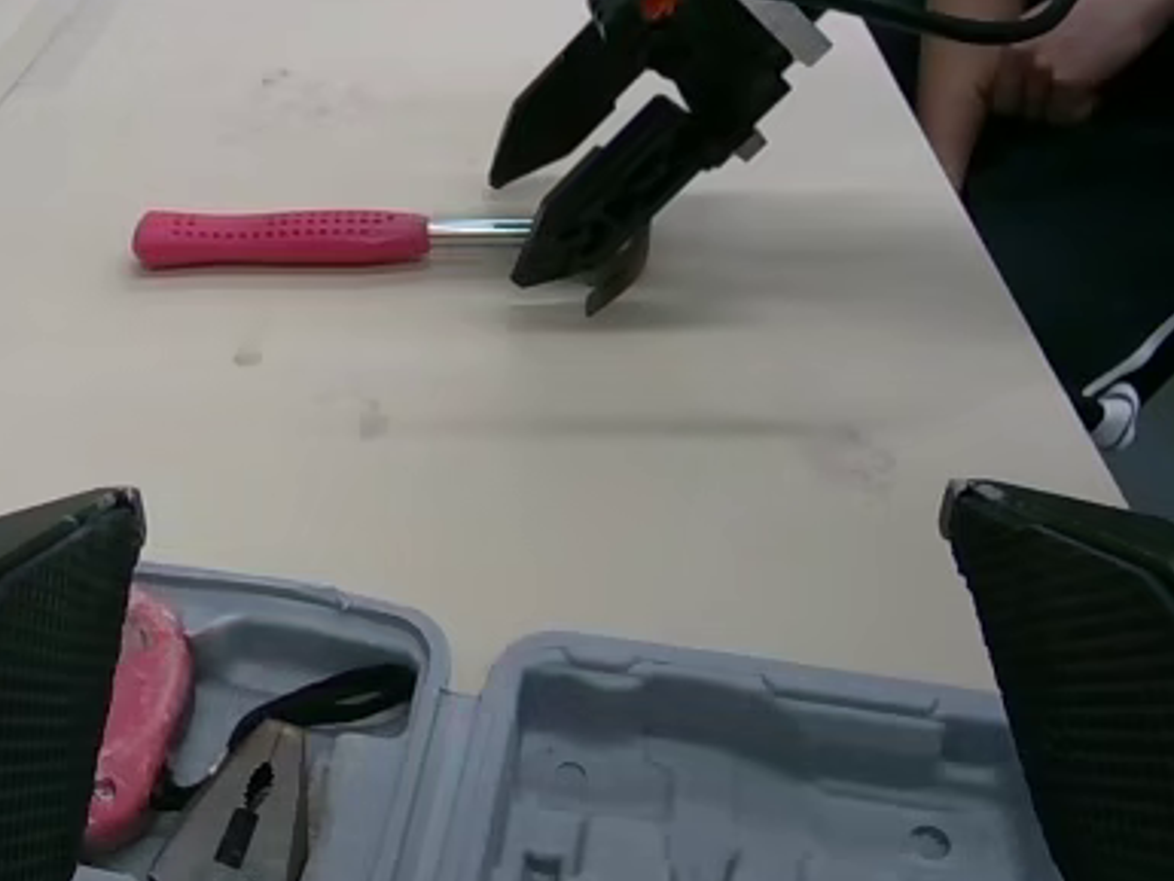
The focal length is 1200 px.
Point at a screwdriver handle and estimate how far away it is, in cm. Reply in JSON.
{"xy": [330, 236], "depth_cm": 42.4}
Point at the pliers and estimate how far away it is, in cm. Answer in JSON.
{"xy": [230, 864], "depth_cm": 22.8}
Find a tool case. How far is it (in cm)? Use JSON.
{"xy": [733, 824], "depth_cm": 24.2}
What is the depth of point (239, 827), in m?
0.235
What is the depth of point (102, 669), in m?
0.092
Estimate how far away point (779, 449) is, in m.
0.345
